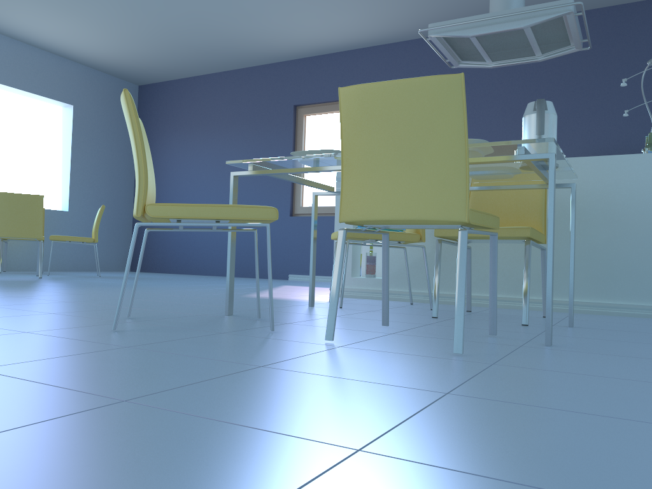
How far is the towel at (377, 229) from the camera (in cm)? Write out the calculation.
Opposite edges: (356, 227), (405, 231)
Physical span ≈ 25.2 cm
Apparent span = √((405 - 356)² + (231 - 227)²) = 49 px
Focal length ≈ 560 px
Depth = focal length · physical span / apparent span = 560 · 25.2 / 49 = 288.0 cm
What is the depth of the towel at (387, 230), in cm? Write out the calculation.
Opposite edges: (368, 229), (405, 231)
Physical span ≈ 19.3 cm
Apparent span = √((405 - 368)² + (231 - 229)²) = 37 px
Depth = focal length · physical span / apparent span = 560 · 19.3 / 37 = 292.1 cm
